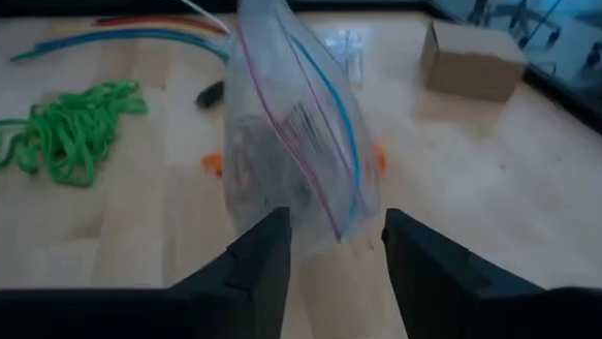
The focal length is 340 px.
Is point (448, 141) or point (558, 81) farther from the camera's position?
point (558, 81)

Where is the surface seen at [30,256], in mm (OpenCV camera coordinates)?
(-179, 58, 220)

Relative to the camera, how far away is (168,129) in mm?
327

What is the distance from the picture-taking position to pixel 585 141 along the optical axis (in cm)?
36.8

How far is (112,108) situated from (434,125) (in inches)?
13.22

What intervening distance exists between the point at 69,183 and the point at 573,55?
10.497 ft

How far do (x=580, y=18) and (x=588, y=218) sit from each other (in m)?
3.949

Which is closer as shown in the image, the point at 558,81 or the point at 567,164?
the point at 567,164

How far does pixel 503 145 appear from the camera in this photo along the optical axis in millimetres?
350

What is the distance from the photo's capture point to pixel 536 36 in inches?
104.89

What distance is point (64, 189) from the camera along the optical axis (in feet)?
0.865

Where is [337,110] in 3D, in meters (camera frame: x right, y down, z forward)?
(0.014, -0.023, 0.131)

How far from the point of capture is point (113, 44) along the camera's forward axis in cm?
45.1

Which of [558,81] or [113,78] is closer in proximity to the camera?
[113,78]

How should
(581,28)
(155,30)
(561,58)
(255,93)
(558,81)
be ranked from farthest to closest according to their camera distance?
(581,28) > (561,58) > (155,30) > (558,81) > (255,93)

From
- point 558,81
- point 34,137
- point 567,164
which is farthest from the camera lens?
point 558,81

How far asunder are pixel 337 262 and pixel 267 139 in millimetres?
135

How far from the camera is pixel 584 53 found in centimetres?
247.6

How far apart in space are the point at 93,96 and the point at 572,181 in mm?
474

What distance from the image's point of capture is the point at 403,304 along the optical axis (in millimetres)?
87

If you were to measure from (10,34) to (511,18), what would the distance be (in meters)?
3.319

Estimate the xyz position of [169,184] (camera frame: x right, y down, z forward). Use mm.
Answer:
(-108, 12, 275)

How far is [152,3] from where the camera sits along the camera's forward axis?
0.531 m
